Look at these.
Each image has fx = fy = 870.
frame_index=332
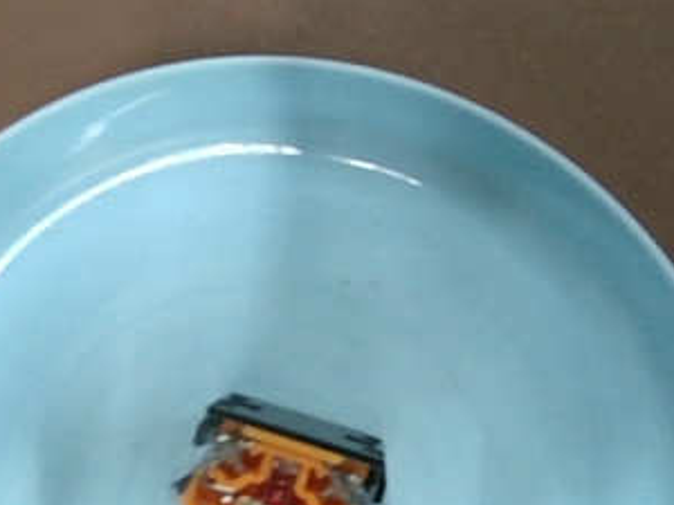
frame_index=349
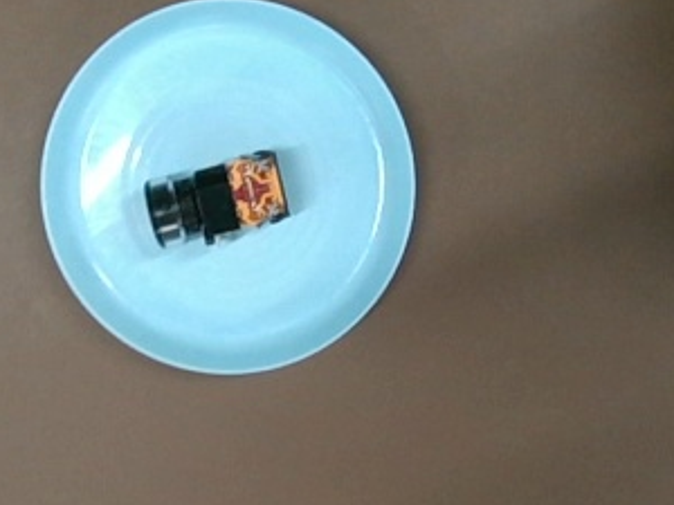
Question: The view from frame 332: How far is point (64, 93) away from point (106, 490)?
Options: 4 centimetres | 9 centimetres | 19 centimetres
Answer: 9 centimetres

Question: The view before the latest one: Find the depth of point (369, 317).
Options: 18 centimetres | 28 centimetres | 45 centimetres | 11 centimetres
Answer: 18 centimetres

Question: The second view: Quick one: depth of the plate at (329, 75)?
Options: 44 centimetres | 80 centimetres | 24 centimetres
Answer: 44 centimetres

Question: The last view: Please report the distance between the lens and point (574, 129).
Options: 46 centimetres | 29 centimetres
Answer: 46 centimetres

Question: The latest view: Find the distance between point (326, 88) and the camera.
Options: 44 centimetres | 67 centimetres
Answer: 44 centimetres

